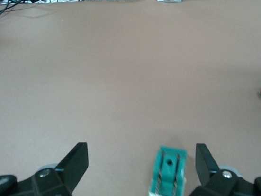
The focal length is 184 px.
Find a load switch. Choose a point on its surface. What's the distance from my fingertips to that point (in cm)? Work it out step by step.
Where the fingertips would meet: pixel (141, 153), depth ≈ 16.4 cm
Load switch: pixel (168, 170), depth ≈ 24.4 cm
Ahead = object depth − fingertip depth = 24.4 − 16.4 = 8.0 cm
Right of the fingertips ≈ 3.1 cm
Down from the fingertips ≈ 5.2 cm
Straight-line distance = √(ahead² + right² + down²) = √(8.0² + 3.1² + 5.2²) = 10.0 cm
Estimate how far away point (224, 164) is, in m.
0.282
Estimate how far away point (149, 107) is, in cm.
36.3
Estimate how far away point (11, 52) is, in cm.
54.1
